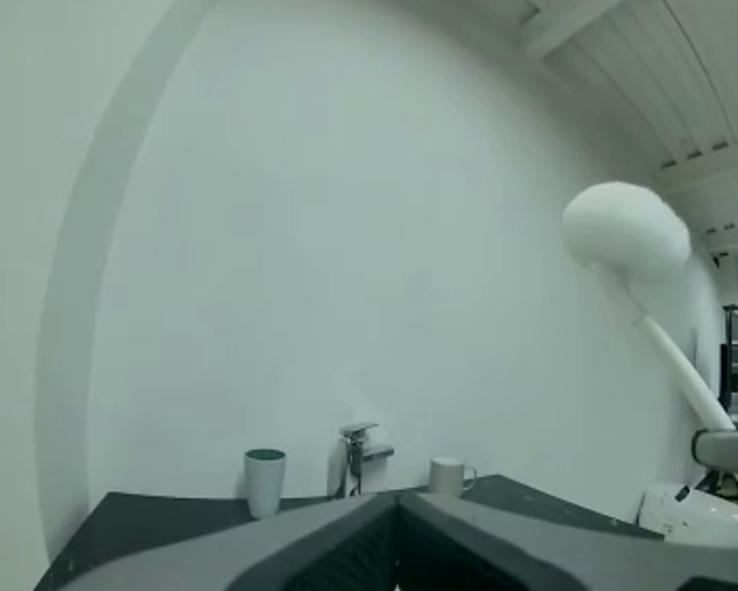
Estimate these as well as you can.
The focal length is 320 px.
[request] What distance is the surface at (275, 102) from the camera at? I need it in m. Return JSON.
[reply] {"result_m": 0.865}
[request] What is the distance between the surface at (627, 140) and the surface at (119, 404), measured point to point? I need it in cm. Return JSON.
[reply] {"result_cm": 361.3}
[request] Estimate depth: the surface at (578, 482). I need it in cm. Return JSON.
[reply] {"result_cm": 115.8}
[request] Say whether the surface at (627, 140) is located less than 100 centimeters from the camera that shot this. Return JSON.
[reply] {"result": false}
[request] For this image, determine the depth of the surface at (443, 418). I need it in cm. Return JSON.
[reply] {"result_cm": 91.2}
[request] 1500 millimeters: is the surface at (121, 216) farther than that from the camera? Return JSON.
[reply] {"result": false}
